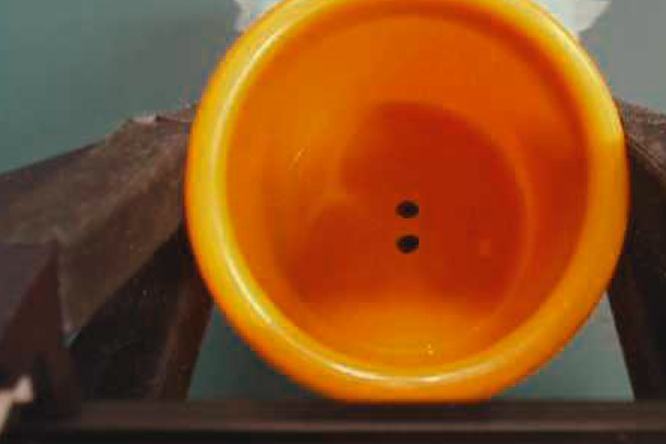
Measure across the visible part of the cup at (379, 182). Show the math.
Physical span ~ 5.3 cm
Endpoints: (186, 182), (627, 182)
Span in the image = 627 - 186 = 441 px
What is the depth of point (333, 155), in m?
0.150
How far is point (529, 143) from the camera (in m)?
0.136
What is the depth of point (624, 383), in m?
0.160
